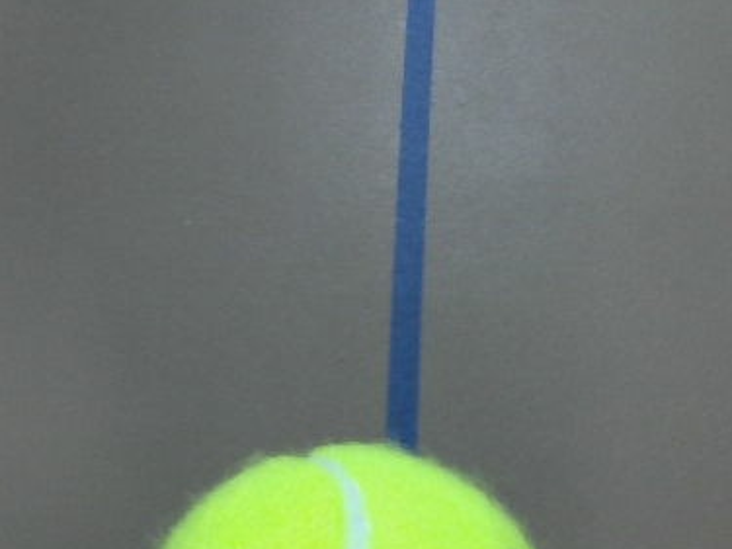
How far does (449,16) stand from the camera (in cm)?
33.0

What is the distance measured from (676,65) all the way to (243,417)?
19.7cm

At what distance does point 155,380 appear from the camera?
0.951 feet

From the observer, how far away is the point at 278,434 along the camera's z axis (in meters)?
0.290

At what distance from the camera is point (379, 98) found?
1.049 ft

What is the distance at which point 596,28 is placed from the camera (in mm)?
334

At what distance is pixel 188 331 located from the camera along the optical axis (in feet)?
0.966

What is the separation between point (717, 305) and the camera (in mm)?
313

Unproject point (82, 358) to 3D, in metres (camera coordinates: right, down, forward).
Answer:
(-0.093, 0.028, 0.289)

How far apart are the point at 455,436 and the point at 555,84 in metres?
0.129

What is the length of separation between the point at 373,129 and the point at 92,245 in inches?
4.15

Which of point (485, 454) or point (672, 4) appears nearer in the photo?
point (485, 454)

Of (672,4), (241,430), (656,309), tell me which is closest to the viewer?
(241,430)

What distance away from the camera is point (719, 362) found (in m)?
0.308

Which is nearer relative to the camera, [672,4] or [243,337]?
[243,337]

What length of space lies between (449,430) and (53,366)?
13.0 cm

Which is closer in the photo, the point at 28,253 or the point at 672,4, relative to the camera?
the point at 28,253

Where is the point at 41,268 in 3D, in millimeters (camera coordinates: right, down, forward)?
(-109, -2, 294)

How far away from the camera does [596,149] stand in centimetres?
32.2

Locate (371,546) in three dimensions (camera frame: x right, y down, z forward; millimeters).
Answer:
(1, 36, 124)

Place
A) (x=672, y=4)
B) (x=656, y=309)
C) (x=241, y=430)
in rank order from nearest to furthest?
(x=241, y=430) < (x=656, y=309) < (x=672, y=4)

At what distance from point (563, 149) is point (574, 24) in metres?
0.049
